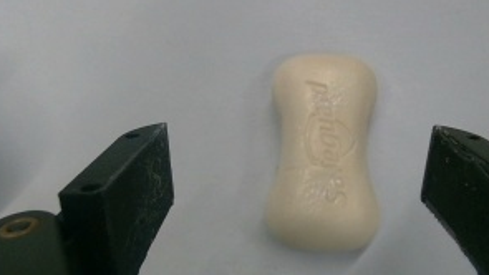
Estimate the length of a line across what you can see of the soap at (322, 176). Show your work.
Physical size ≈ 9.2 cm
Endpoints: (322, 53), (322, 250)
Size in pixels = 250 - 53 = 197 px
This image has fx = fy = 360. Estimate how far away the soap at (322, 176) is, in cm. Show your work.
Depth = focal length × physical size / size in pixels = 360 × 9.2 / 197 = 16.8 cm
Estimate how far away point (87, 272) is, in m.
0.075
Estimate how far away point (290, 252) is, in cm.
17.9
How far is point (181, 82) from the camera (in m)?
0.201
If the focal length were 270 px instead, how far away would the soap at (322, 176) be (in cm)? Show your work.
Depth = focal length × physical size / size in pixels = 270 × 9.2 / 197 = 12.6 cm
